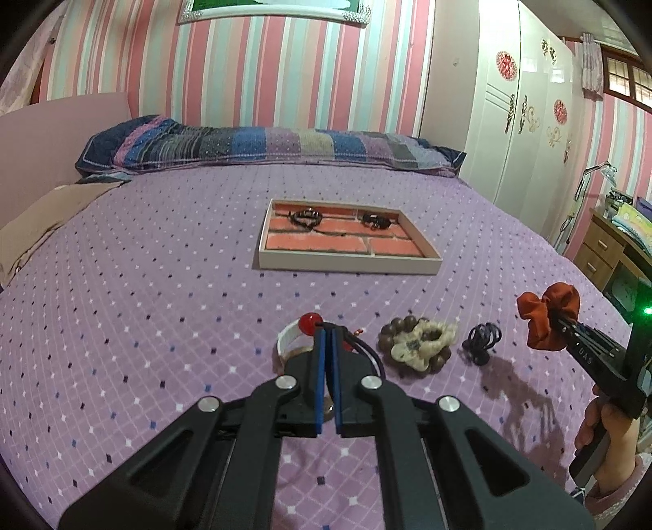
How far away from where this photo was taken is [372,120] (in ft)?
5.31

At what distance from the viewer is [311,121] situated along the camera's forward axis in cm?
156.1

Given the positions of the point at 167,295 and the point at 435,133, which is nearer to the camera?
the point at 167,295

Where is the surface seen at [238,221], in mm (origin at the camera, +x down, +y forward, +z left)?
(-105, 540, 200)

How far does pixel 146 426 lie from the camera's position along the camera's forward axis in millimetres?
158

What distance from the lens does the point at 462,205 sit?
0.85 metres

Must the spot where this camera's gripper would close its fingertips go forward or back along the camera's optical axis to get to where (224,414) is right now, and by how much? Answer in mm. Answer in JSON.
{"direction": "back", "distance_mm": 71}

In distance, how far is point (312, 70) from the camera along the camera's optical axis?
1.34 meters

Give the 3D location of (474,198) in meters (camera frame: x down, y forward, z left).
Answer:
(-0.326, 1.012, -0.707)

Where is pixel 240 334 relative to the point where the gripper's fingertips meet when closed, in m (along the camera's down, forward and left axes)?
(0.046, 0.154, 0.103)

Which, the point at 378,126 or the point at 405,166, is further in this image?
the point at 378,126

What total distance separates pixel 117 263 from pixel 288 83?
1614mm

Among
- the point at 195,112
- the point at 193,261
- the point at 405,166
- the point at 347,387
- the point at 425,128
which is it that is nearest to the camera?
the point at 347,387

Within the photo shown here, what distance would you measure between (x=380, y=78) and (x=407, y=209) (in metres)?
1.40

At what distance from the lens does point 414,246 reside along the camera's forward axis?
533 millimetres

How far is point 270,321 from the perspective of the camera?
1.014 ft

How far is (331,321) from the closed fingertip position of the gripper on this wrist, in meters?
0.19

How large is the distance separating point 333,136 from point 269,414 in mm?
1293

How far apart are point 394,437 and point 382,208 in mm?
612

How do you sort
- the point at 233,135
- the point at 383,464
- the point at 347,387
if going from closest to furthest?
the point at 383,464
the point at 347,387
the point at 233,135

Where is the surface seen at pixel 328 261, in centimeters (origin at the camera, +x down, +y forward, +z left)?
(-0.9, 40.6, -0.4)

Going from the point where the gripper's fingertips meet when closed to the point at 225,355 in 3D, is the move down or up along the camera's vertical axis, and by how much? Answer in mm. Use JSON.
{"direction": "down", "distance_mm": 64}

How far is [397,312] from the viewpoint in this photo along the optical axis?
13.76 inches

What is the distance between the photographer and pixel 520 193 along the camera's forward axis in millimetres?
1439

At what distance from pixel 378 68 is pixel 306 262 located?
178.5 cm

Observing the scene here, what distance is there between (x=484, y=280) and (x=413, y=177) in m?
0.83

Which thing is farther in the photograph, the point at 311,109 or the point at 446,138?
the point at 311,109
